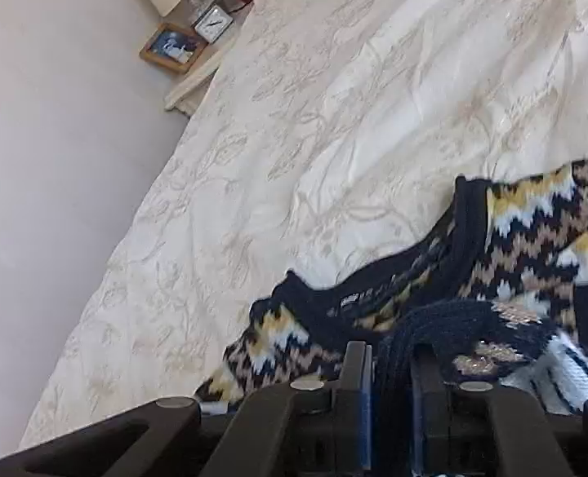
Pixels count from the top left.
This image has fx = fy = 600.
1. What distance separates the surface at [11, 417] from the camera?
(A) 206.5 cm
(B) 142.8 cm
(B) 142.8 cm
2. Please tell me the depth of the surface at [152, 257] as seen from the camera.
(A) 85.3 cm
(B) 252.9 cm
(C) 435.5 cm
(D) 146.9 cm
(A) 85.3 cm
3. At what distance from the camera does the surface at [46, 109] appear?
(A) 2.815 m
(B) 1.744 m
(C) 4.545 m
(B) 1.744 m
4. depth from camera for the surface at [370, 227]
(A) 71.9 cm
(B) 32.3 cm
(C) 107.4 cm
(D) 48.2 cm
(D) 48.2 cm
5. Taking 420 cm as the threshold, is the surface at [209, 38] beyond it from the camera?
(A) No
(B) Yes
(A) No
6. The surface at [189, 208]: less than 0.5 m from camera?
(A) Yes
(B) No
(B) No
